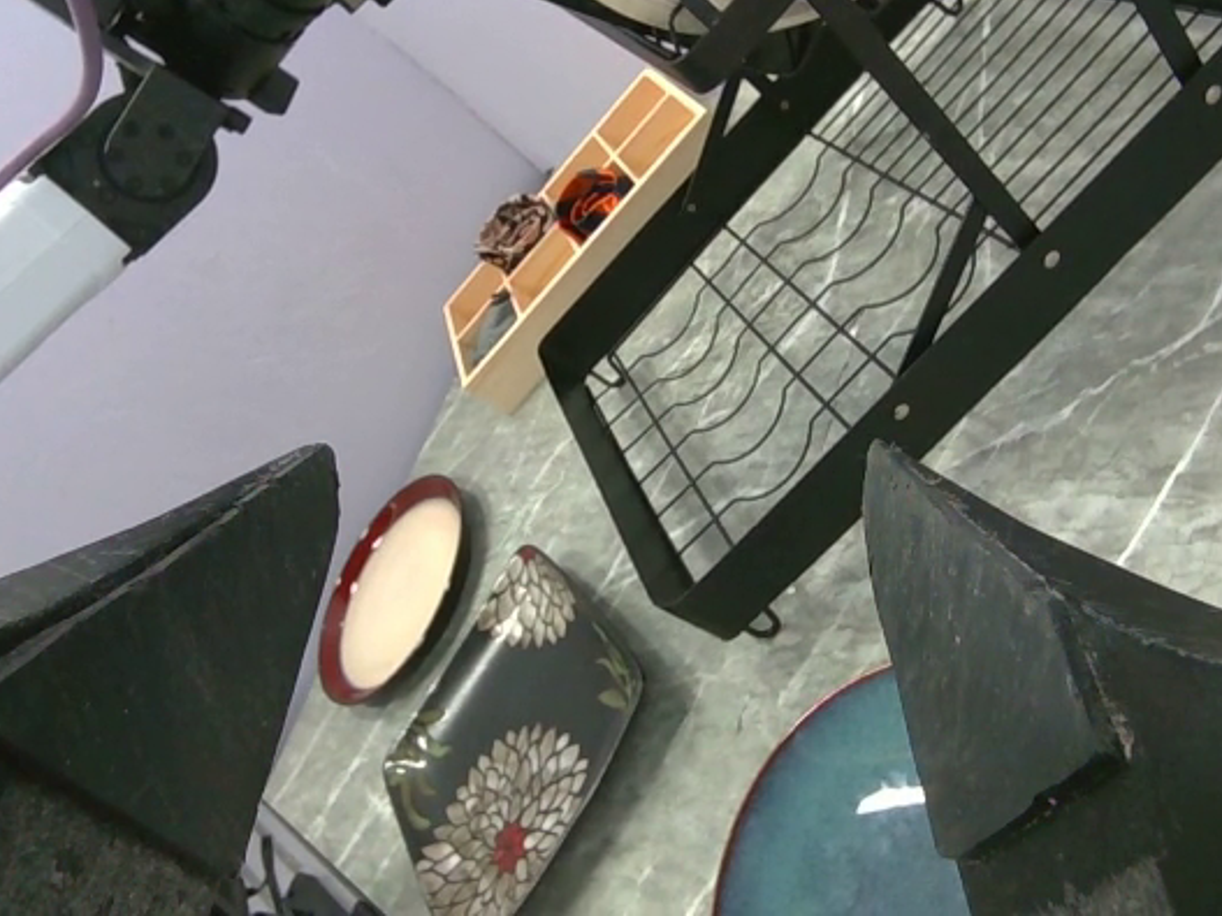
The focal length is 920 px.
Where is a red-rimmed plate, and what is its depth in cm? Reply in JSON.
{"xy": [395, 597], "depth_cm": 78.2}
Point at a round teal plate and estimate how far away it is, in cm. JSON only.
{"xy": [828, 840], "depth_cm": 38.4}
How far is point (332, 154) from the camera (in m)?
0.936
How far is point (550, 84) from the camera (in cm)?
95.0
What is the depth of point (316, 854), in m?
0.672
